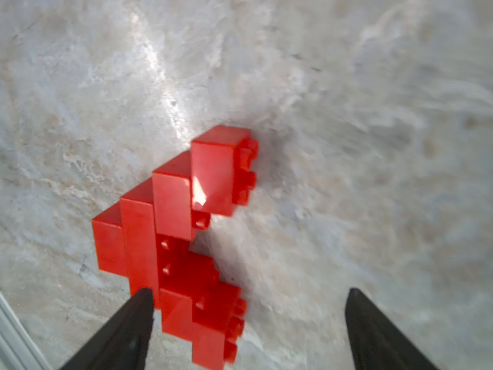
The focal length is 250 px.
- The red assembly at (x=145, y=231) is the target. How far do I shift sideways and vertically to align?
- 54 mm left and 5 mm up should do it.
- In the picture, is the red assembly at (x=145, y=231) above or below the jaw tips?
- In the picture, the red assembly at (x=145, y=231) is above the jaw tips.
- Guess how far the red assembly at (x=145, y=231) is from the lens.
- 122 mm.
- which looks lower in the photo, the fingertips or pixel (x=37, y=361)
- In the photo, pixel (x=37, y=361) appears lower than the fingertips.
